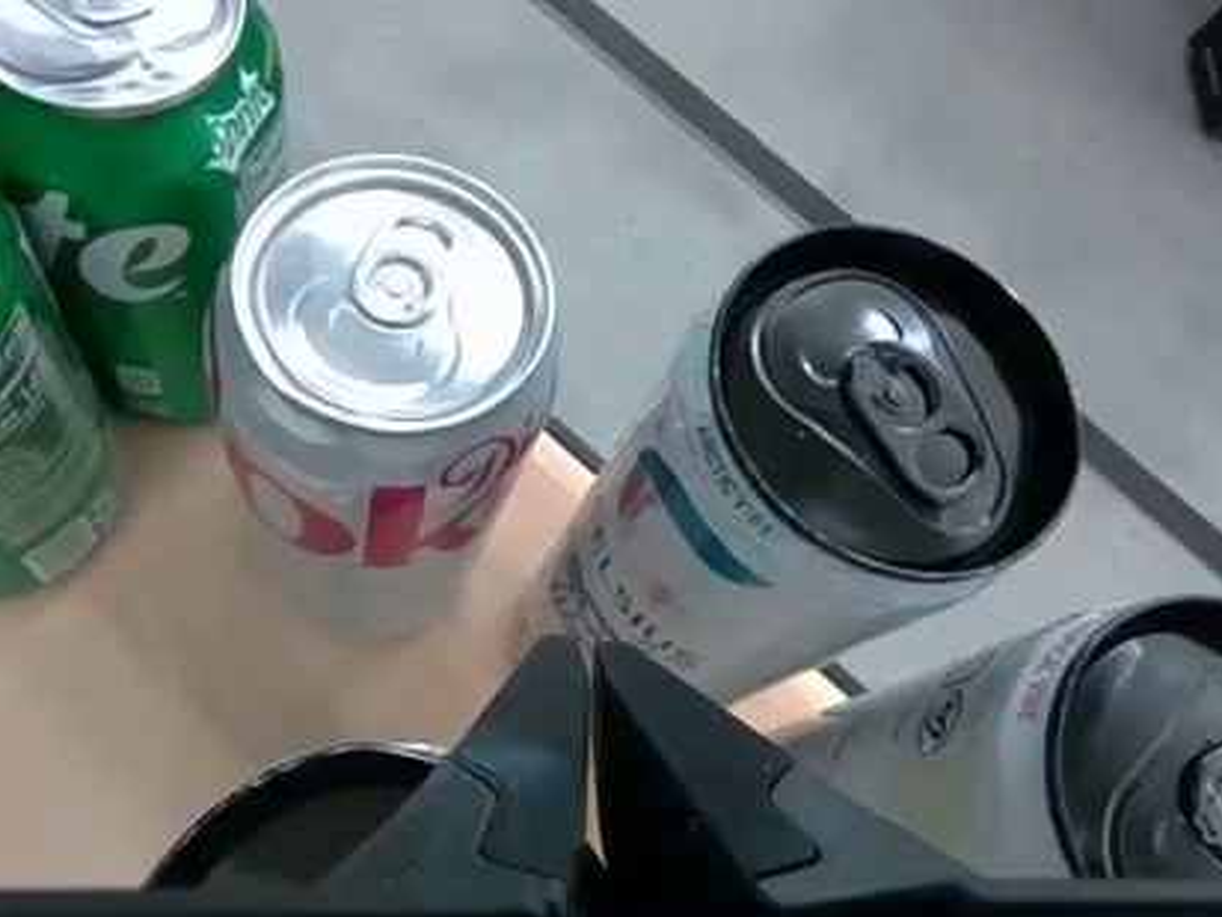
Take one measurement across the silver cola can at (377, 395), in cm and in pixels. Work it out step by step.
Real span ≈ 5.7 cm
Opposite edges: (219, 404), (554, 385)
Span in the image = √((554 − 219)² + (404 − 385)²) = 336 px
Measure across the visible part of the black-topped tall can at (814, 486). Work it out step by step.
Real span ≈ 4.9 cm
Opposite edges: (664, 391), (977, 590)
Span in the image = √((977 − 664)² + (590 − 391)²) = 371 px
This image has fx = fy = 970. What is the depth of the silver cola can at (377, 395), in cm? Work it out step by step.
Depth = focal length × real span ÷ span in the image = 970 × 5.7 ÷ 336 = 16.5 cm
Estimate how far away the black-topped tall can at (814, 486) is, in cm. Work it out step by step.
Depth = focal length × real span ÷ span in the image = 970 × 4.9 ÷ 371 = 12.8 cm
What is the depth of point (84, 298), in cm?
20.6
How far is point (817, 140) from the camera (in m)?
1.666
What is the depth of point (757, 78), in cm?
169.3
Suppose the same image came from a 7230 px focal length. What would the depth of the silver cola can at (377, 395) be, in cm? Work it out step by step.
Depth = focal length × real span ÷ span in the image = 7230 × 5.7 ÷ 336 = 122.7 cm
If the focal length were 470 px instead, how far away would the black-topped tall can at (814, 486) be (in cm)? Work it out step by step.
Depth = focal length × real span ÷ span in the image = 470 × 4.9 ÷ 371 = 6.2 cm
